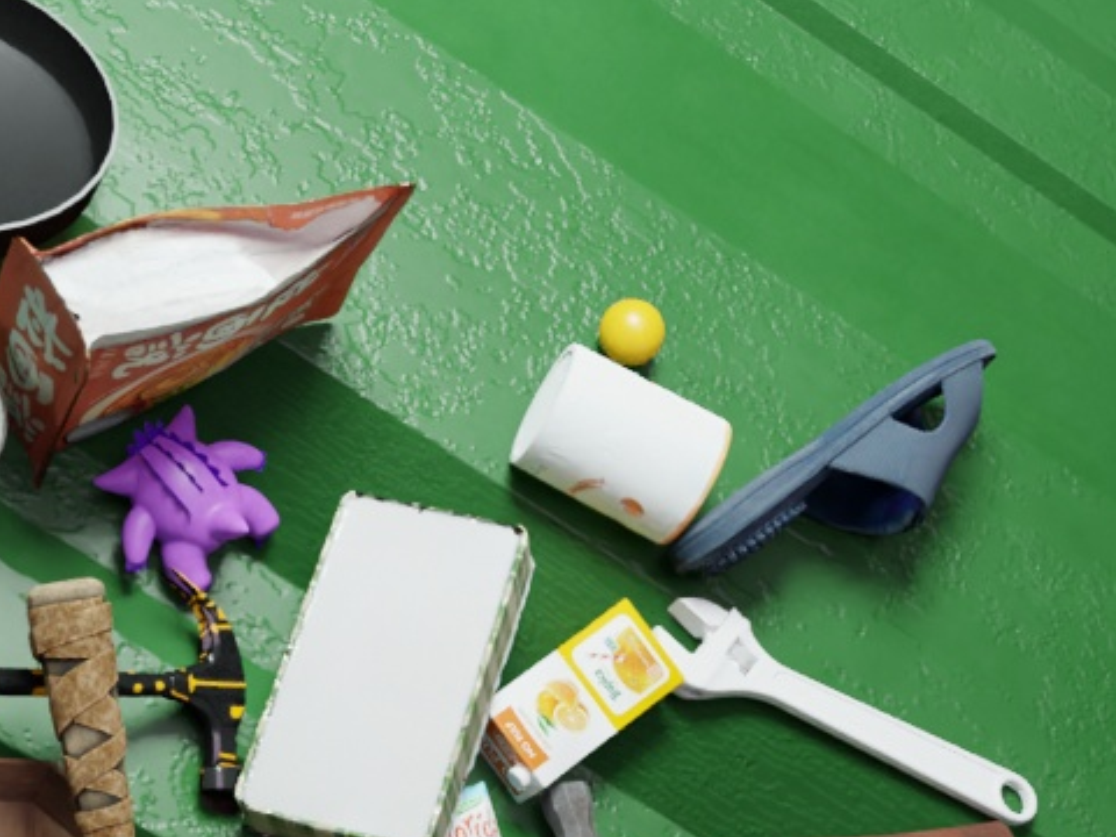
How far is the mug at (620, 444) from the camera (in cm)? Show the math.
Opposite edges: (532, 395), (711, 491)
Physical span across the line of sight ≈ 12.0 cm
Span in pixels = sqrt((711 - 532)^2 + (491 - 395)^2) = 203 px
Focal length ≈ 2130 px
Depth = focal length * physical span / span in pixels = 2130 * 12.0 / 203 = 125.9 cm
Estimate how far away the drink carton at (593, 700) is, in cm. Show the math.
Opposite edges: (490, 763), (661, 633)
Physical span across the line of sight ≈ 12.3 cm
Span in pixels = sqrt((661 - 490)^2 + (763 - 633)^2) = 215 px
Depth = focal length * physical span / span in pixels = 2130 * 12.3 / 215 = 121.9 cm
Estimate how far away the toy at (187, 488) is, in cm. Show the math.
Opposite edges: (124, 570), (259, 449)
Physical span across the line of sight ≈ 10.0 cm
Span in pixels = sqrt((259 - 124)^2 + (570 - 449)^2) = 181 px
Depth = focal length * physical span / span in pixels = 2130 * 10.0 / 181 = 117.7 cm
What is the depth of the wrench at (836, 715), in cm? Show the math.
Opposite edges: (679, 652), (1036, 792)
Physical span across the line of sight ≈ 23.2 cm
Span in pixels = sqrt((1036 - 679)^2 + (792 - 652)^2) = 383 px
Depth = focal length * physical span / span in pixels = 2130 * 23.2 / 383 = 129.0 cm
